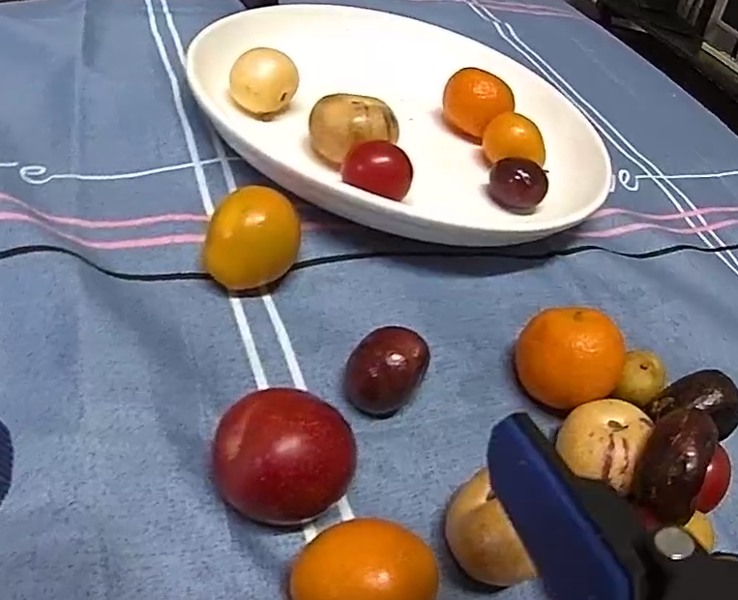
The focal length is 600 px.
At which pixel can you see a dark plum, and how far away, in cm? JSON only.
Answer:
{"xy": [386, 370], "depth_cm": 20.4}

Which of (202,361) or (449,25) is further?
(449,25)

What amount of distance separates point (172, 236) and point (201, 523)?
13.3 centimetres

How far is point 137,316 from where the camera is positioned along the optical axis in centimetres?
21.1

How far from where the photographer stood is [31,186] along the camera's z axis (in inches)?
9.56

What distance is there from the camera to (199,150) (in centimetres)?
29.1

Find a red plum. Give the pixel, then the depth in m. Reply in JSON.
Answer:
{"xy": [282, 454], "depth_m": 0.156}

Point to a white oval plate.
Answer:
(558, 205)

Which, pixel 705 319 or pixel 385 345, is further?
pixel 705 319

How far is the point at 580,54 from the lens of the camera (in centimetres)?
52.7

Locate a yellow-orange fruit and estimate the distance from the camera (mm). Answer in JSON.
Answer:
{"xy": [250, 236], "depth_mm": 225}

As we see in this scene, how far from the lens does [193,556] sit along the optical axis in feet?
0.52

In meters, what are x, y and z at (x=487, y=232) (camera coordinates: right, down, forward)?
(0.051, -0.028, 0.250)

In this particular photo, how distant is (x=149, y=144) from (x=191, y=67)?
0.05 metres

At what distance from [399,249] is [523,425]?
0.566 feet

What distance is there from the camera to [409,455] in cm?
20.8

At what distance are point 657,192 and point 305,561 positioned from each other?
34.9 cm

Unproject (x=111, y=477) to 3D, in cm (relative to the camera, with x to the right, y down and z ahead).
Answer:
(-7.6, 5.6, 16.5)

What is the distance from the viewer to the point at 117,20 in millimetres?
385

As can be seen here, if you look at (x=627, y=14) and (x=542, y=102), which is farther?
(x=627, y=14)

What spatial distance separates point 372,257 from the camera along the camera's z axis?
0.27 meters
